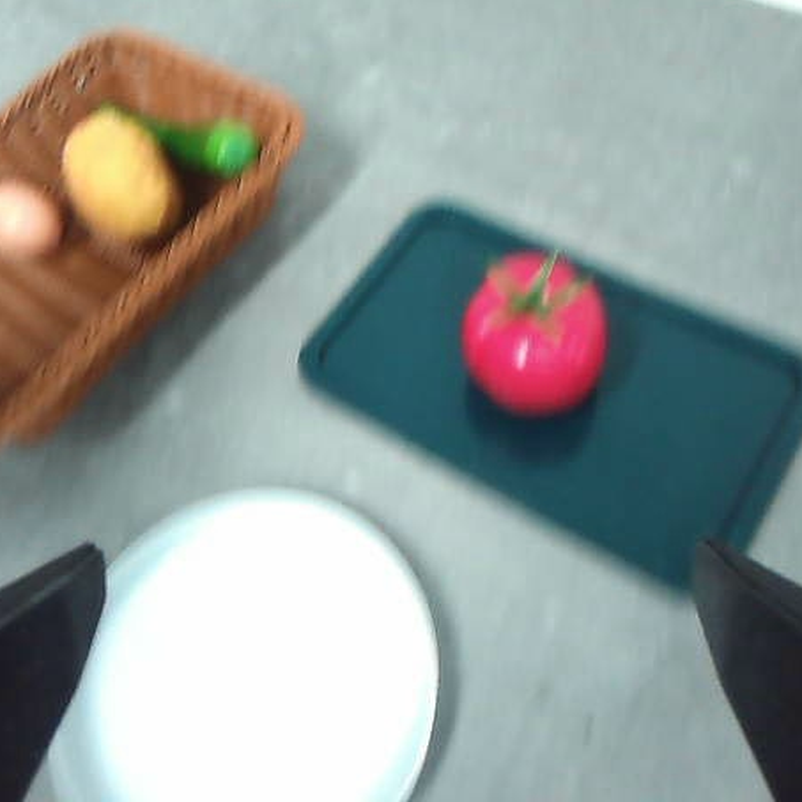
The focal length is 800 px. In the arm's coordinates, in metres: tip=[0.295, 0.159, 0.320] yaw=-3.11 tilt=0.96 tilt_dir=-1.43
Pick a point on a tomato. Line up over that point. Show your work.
Tomato: pixel (533, 333)
Going straight down, the gripper lands at: (493, 791)
Error right in the image ≈ 0.036 m
Error up in the image ≈ 0.194 m
Image right, in the arm's axes = (cos(yaw), sin(yaw)) = (cos(-3.11), sin(-3.11)) = (-1.000, -0.032)
Image up, in the arm's axes = (-sin(yaw), cos(yaw)) = (0.032, -1.000)
Move = error right * image right + error up * image up = 0.036 * (-1.000, -0.032) + 0.194 * (0.032, -1.000) = (-0.030, -0.195) m
Target = tip + move = (0.295, 0.159) + (-0.030, -0.195) = (0.265, -0.036) m
Distance to move = sqrt((-0.030)^2 + (-0.195)^2) = 0.197 m
Lined up before moving (within 0.02 m)? 0.197 >= 0.02, so no
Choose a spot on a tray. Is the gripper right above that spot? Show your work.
Tray: pixel (686, 432)
Going straight down, the gripper lands at: (493, 791)
Error right in the image ≈ 0.115 m
Error up in the image ≈ 0.170 m
Image right, in the arm's axes = (cos(yaw), sin(yaw)) = (cos(-3.11), sin(-3.11)) = (-1.000, -0.032)
Image up, in the arm's axes = (-sin(yaw), cos(yaw)) = (0.032, -1.000)
Move = error right * image right + error up * image up = 0.115 * (-1.000, -0.032) + 0.170 * (0.032, -1.000) = (-0.110, -0.174) m
Target = tip + move = (0.295, 0.159) + (-0.110, -0.174) = (0.185, -0.015) m
Distance to move = sqrt((-0.110)^2 + (-0.174)^2) = 0.206 m
Lined up (within 0.02 m)? 0.206 >= 0.02, so no
